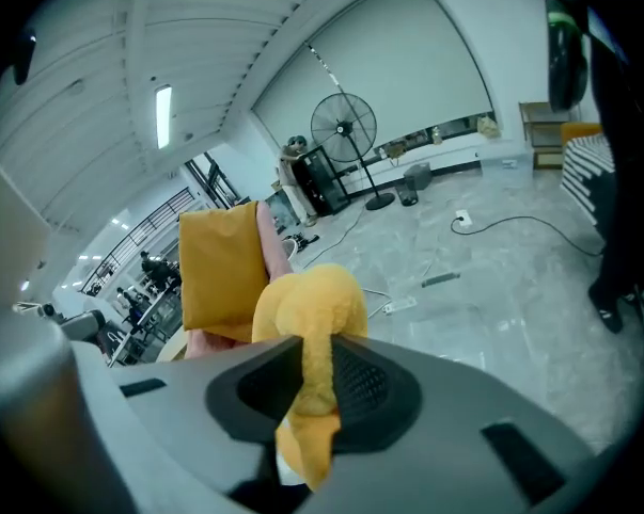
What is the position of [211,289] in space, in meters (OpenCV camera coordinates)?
(-0.414, 0.125, 0.527)

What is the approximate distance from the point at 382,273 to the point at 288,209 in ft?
8.337

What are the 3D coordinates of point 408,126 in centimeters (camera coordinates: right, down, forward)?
(116.2, -172.4, 163.3)

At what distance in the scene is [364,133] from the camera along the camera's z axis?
1502 mm

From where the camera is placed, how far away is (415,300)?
0.841 m

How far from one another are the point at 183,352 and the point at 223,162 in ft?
15.849

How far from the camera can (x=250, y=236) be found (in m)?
0.612

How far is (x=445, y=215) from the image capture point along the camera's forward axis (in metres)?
1.193

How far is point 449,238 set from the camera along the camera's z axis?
1.017 m

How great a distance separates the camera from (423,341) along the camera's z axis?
2.145 feet

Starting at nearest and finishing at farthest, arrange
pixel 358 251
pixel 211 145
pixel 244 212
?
pixel 244 212 → pixel 358 251 → pixel 211 145

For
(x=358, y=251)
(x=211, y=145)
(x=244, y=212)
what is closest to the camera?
(x=244, y=212)

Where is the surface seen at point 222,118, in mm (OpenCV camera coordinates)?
(-2146, -3037, 2483)

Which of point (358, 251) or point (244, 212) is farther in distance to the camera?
point (358, 251)

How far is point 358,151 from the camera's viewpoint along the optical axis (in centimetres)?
169.0

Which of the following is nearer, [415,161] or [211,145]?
[415,161]

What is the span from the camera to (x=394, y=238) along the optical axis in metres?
1.373

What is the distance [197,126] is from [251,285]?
3.754 metres

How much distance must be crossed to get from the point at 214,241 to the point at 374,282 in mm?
1024

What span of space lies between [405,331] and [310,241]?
5.724 ft

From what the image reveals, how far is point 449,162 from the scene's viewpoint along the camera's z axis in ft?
5.061

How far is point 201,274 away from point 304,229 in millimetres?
2378

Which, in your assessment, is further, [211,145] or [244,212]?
[211,145]
